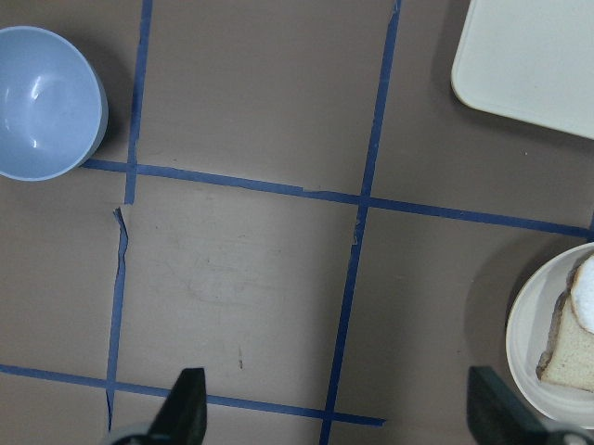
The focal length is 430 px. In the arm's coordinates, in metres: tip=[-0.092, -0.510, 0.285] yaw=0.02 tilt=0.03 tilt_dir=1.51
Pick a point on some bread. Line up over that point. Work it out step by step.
Bread: pixel (566, 363)
Where the gripper would land: (313, 257)
Gap right in the picture ≈ 0.258 m
Gap up in the picture ≈ -0.115 m
Picture right, in the arm's axes = (cos(yaw), sin(yaw)) = (cos(0.02), sin(0.02)) = (1.000, 0.020)
Picture up, in the arm's axes = (-sin(yaw), cos(yaw)) = (-0.020, 1.000)
Move = gap right · picture right + gap up · picture up = 0.258 · (1.000, 0.020) + (-0.115) · (-0.020, 1.000) = (0.260, -0.110) m
Goal = tip + move = (-0.092, -0.510) + (0.260, -0.110) = (0.168, -0.620) m
Length of the move = √(0.260² + (-0.110)²) = 0.282 m
Lined up before the move (within 0.02 m)? 0.282 ≥ 0.02, so no
